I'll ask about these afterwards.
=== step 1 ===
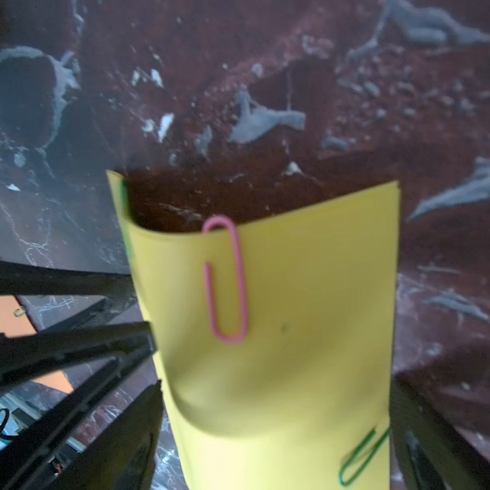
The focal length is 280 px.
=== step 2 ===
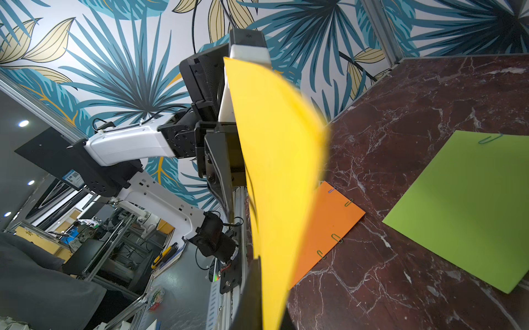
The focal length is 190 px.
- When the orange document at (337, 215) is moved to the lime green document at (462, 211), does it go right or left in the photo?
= right
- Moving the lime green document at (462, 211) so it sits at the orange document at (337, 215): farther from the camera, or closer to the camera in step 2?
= farther
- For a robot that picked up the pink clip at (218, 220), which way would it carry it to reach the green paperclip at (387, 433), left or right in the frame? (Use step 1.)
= right
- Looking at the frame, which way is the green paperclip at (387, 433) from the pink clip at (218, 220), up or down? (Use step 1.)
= down
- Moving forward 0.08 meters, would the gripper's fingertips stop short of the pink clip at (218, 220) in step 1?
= no
